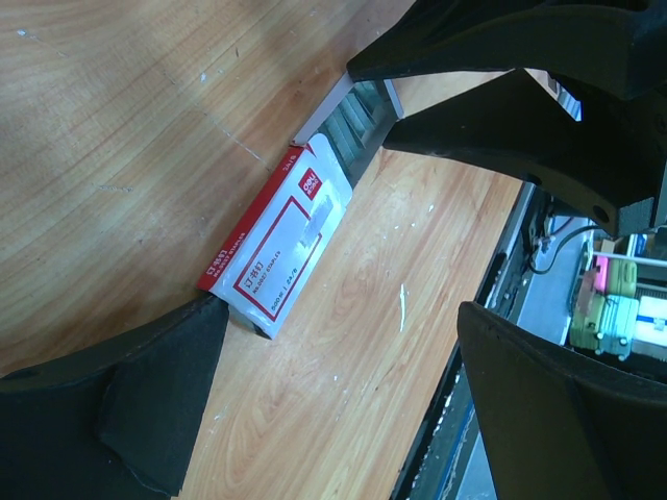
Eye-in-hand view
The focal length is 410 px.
Give me the depth of the point at (479, 250). Round it. Don't use digits.
Thirty-eight centimetres

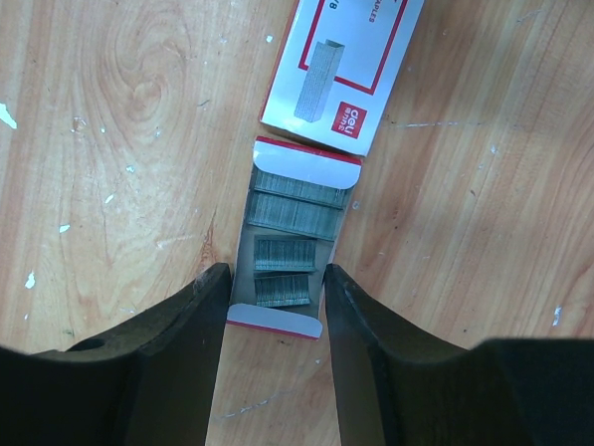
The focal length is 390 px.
Give me the depth of the point at (497, 22). Round it. Don't use digits.
Fourteen centimetres

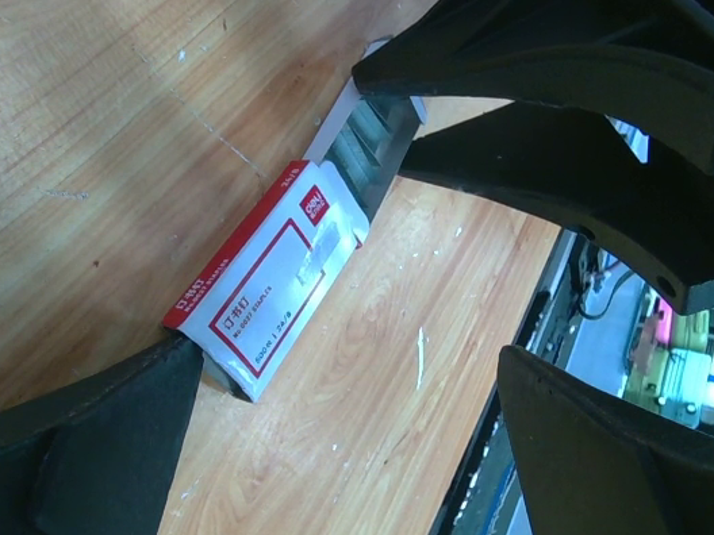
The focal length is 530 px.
Give me the depth of the point at (165, 22). Round it. Don't use digits.
Thirteen centimetres

